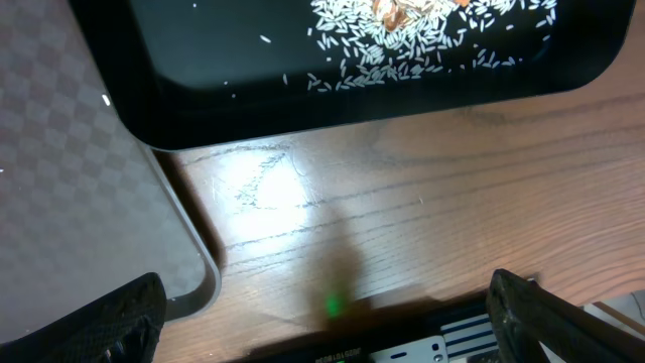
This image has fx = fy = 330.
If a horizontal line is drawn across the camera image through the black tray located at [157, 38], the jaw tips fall below it.
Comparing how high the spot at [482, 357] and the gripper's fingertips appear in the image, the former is lower.
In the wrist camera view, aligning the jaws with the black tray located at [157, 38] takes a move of 9.5 centimeters left and 6.7 centimeters up.
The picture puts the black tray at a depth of 18.9 centimeters.
